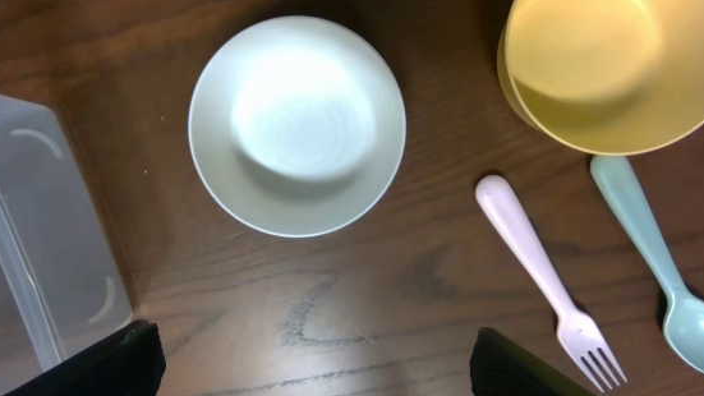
<question>Which direction, right or left, do you sweep the yellow cup to get it farther from the gripper, as the camera sees it?
a. left
b. right</question>
<answer>b.</answer>
<question>When packing items in order from the camera's right side to its left side, would the gripper be packed before the yellow cup?
a. yes
b. no</question>
<answer>b.</answer>
